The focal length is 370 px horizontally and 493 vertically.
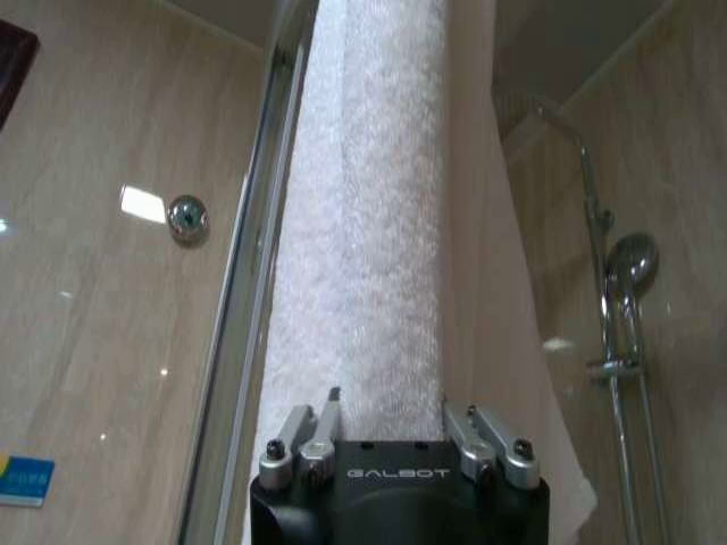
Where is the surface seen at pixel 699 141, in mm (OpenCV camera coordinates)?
(648, -200, 727)

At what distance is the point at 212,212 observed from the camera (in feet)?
3.02

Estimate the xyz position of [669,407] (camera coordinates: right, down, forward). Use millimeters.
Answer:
(565, 182, 693)

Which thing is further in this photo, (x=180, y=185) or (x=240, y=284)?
(x=180, y=185)

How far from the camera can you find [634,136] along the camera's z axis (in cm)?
84.3

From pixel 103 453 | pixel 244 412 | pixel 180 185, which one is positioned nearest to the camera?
pixel 244 412

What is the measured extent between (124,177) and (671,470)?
122.4 centimetres

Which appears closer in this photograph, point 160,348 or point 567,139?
point 160,348

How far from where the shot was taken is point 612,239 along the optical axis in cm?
83.0

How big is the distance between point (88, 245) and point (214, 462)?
1.993 ft

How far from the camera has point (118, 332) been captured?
0.78m

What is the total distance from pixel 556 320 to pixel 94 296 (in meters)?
1.10

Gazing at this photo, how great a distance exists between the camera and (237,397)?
427mm

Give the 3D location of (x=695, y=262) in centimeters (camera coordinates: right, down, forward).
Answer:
(61.6, -2.1, 69.6)

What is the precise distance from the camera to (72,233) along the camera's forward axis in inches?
31.43

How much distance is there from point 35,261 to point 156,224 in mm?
228

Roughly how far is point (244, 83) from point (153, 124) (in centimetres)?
25.8

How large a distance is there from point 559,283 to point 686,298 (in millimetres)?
301

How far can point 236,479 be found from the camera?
0.39 meters

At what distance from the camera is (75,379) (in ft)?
2.41

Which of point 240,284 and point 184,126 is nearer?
point 240,284

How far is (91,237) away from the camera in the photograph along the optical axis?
2.654 feet

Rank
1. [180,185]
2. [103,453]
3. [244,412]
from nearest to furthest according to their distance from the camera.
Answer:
[244,412] → [103,453] → [180,185]
